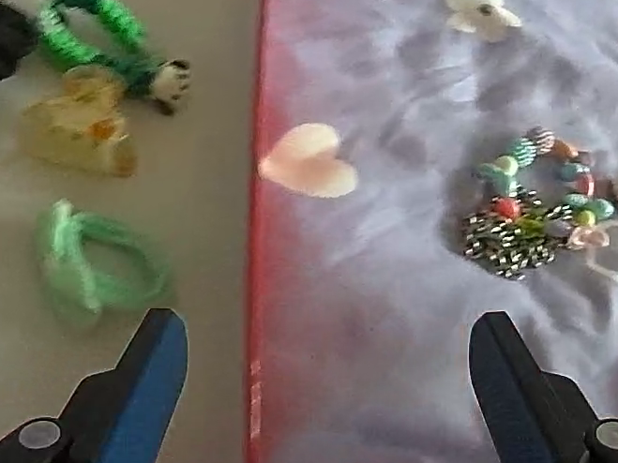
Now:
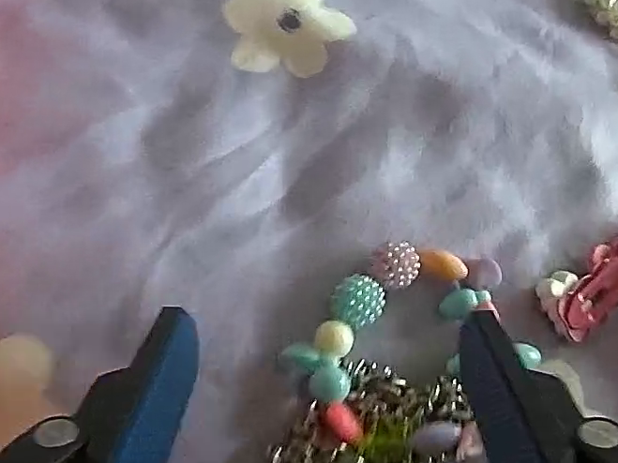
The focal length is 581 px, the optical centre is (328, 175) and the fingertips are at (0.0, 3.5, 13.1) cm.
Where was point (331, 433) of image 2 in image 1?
[502, 212]
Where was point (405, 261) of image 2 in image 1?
[545, 138]
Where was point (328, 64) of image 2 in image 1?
[506, 38]
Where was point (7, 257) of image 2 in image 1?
[314, 83]
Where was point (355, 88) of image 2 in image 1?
[520, 54]
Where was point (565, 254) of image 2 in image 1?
out of view
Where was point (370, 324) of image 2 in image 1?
[525, 165]
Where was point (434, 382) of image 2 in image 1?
[555, 206]
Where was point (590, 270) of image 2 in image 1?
out of view
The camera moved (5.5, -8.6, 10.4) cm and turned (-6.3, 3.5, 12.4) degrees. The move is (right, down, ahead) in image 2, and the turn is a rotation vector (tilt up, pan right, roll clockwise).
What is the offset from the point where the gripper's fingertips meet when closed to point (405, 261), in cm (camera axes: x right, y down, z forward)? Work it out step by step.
In image 1: (545, 138)
Lens distortion: small
With the camera's turn undone = (545, 138) rotated by (6.3, -3.5, -12.4) degrees = (489, 33)
Parallax in y = 33 − 261 = -228 px
Pixels from centre = 33 − 175 = -142 px
Depth = (focal length × move down − pixels from centre × move ahead) / parallax = (581 × (-8.6) − (-142) × 10.4) / (-228) = (-4996.6 − (-1476.8)) / (-228) = -3519.8 / (-228) = 15.4 cm
Right of the camera = (x − centre x) × depth / focal length = (405 − 328) × 15.4 / 581 = 2.0 cm
Down from the camera = (y − centre y) × depth / focal length = (261 − 175) × 15.4 / 581 = 2.3 cm
Offset = (right, down, depth) − fingertips = (2.0, 2.3, 15.4) − (0.0, 3.5, 13.1) = (2.0, -1.2, 2.3) cm
Between the fingers? no
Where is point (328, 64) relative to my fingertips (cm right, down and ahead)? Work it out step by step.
In image 1: (506, 38)
Lens distortion: too large to triangulate
Depth by eye ≈ 18.3 cm
Right of the camera = (x − centre x) × depth / focal length = (328 − 328) × 18.3 / 581 = 0.0 cm
Down from the camera = (y − centre y) × depth / focal length = (64 − 175) × 18.3 / 581 = -3.5 cm
Offset = (right, down, depth) − fingertips = (0.0, -3.5, 18.3) − (0.0, 3.5, 13.1) = (0.0, -7.0, 5.2) cm
Between the fingers? no
